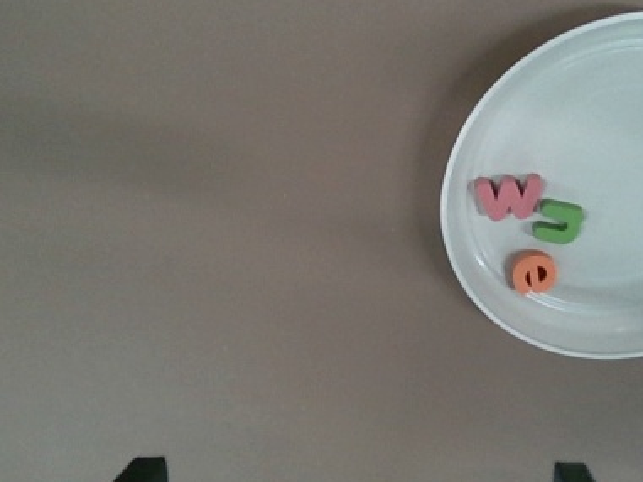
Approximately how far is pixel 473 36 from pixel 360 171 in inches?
3.71

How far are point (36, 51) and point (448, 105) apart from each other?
0.21 meters

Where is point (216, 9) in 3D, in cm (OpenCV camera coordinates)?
(-5.1, -11.5, 33.2)

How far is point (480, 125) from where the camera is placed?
0.32 m

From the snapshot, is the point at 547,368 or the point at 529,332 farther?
the point at 547,368

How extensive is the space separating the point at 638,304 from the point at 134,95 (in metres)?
0.31

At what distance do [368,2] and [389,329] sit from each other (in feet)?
0.65

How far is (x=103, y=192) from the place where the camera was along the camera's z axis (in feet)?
1.29

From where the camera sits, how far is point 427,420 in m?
0.44

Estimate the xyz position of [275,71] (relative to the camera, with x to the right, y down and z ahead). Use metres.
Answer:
(-0.023, -0.087, 0.342)

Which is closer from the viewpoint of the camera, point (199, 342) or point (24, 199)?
point (24, 199)

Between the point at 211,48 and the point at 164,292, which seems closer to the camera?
the point at 211,48

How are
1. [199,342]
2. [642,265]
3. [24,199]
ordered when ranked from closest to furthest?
[642,265] → [24,199] → [199,342]

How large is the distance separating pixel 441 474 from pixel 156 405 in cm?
20.7

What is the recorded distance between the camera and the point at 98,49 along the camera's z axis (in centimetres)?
35.1

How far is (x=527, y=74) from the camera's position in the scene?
30.7cm

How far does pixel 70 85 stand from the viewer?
1.190 ft

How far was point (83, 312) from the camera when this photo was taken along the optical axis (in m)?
0.44

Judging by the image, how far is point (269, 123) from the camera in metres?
0.36

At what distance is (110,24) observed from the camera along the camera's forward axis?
34.3 centimetres

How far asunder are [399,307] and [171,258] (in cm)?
14.1

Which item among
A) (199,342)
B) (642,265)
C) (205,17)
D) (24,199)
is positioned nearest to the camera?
(205,17)

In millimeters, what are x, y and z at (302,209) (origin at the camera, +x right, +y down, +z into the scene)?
(-10, -18, 379)
